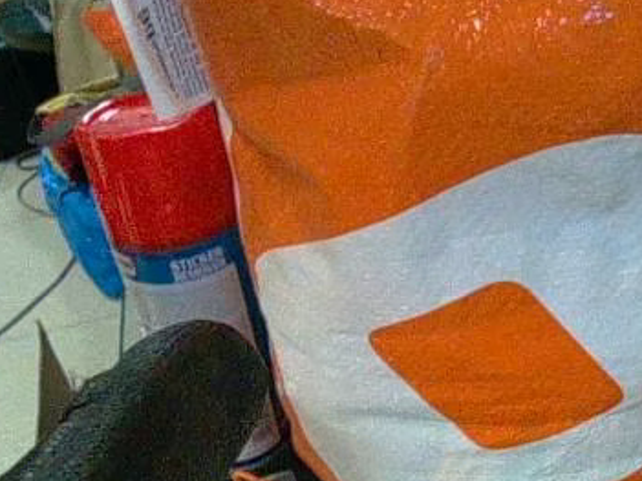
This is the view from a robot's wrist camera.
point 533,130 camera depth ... 18 cm
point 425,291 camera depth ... 20 cm
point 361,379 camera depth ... 23 cm
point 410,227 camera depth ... 19 cm
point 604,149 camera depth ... 18 cm
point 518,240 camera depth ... 19 cm
